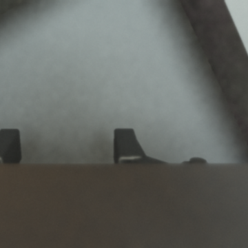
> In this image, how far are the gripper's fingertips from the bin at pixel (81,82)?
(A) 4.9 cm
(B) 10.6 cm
(A)
